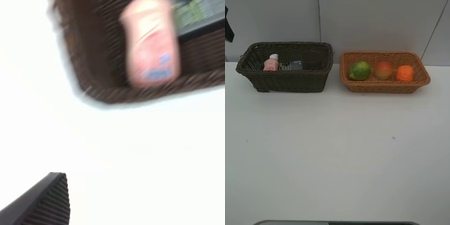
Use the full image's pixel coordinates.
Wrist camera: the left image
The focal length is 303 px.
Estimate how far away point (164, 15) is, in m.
0.318
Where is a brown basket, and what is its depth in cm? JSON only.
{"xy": [191, 84], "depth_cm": 26.9}
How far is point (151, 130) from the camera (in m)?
0.365
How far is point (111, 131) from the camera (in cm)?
36.5
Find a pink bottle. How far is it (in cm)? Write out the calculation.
Location: (150, 46)
Edges: (126, 37), (175, 31)
Apparent span = √((175 − 126)² + (37 − 31)²) = 49 px
Actual span ≈ 5.5 cm
Distance from the camera = focal length × actual span / apparent span = 303 × 5.5 / 49 = 34.0 cm
